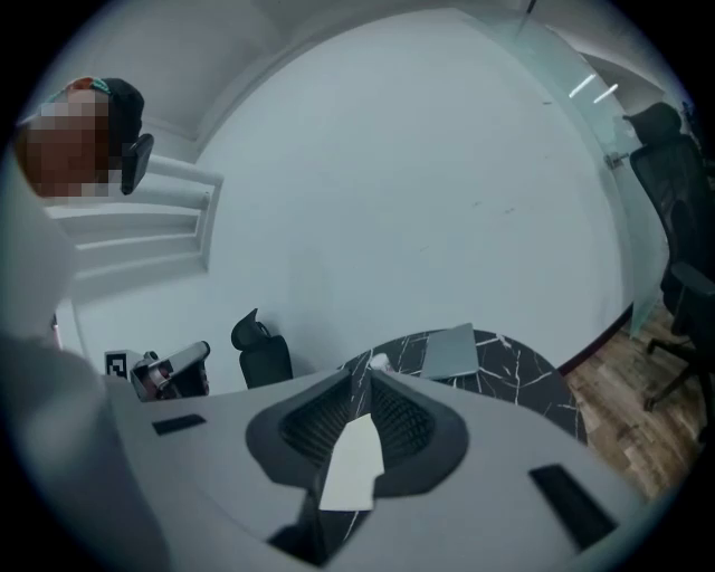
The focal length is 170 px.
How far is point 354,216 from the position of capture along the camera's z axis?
0.67 metres

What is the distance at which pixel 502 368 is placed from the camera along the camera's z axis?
286 millimetres

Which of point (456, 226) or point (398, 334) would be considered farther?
point (398, 334)

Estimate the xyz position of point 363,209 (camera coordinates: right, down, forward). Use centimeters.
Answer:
(1.9, -31.2, 65.9)

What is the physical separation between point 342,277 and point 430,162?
1.997ft

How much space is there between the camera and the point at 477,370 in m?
0.32

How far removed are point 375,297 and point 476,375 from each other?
0.47 m

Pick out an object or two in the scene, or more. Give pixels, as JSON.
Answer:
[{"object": "notebook", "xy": [355, 459]}]

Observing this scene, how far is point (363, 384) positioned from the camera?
1.668 feet

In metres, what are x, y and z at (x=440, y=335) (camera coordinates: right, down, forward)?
(0.280, 0.174, 0.532)

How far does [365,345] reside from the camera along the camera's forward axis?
77.4 cm

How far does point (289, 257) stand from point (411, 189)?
2.063 ft

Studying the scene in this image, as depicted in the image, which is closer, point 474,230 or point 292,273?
point 474,230

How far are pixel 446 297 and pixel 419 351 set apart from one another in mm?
254

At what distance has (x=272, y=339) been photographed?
706 millimetres

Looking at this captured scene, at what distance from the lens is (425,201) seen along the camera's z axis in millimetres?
595

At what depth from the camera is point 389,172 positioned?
1.981 feet
